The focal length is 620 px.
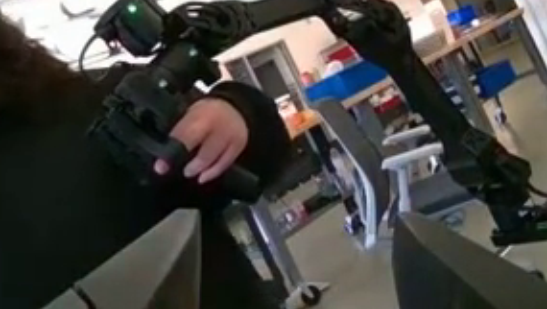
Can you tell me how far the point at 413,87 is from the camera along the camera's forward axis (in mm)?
855

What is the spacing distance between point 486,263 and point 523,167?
89.2 centimetres

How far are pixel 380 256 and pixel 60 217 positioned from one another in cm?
353.6

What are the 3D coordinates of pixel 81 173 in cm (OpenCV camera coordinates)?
(-18.9, 1.9, 60.4)

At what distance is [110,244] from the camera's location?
0.58m

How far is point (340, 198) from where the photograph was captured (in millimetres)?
4302

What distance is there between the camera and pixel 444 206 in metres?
2.58

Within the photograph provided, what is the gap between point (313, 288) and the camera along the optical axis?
12.144 ft

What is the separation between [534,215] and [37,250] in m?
0.69

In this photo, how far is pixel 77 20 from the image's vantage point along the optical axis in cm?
480.0

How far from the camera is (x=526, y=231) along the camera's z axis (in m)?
0.91

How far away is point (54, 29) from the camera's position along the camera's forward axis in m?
4.71

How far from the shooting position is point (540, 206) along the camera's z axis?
0.92 m

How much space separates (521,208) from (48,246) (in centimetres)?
66.4

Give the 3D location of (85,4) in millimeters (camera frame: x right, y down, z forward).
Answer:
(-1477, -1174, 4777)

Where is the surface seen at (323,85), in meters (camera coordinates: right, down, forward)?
(0.343, -0.485, 4.362)
